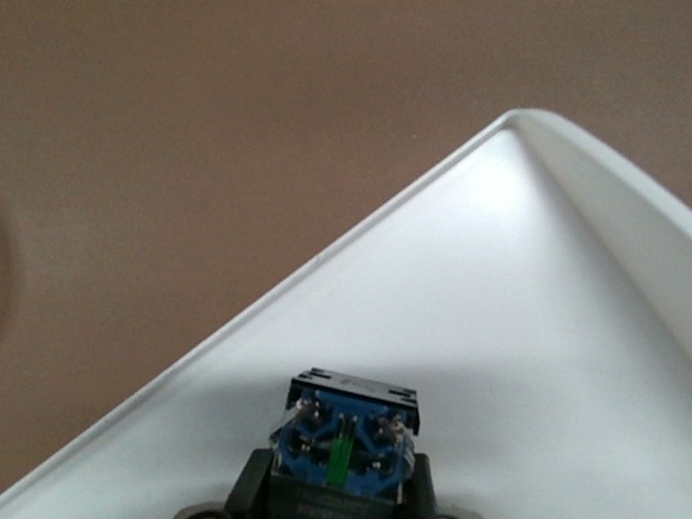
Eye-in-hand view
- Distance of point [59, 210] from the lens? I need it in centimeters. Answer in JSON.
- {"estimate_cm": 34.6}
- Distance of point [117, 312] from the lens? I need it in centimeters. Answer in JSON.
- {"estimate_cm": 33.8}
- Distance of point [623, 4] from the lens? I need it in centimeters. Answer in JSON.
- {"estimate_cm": 30.0}
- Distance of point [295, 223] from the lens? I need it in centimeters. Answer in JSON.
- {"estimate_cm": 32.3}
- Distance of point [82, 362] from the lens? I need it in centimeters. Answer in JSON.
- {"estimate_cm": 34.0}
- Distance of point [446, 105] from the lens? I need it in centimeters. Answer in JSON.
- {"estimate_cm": 31.3}
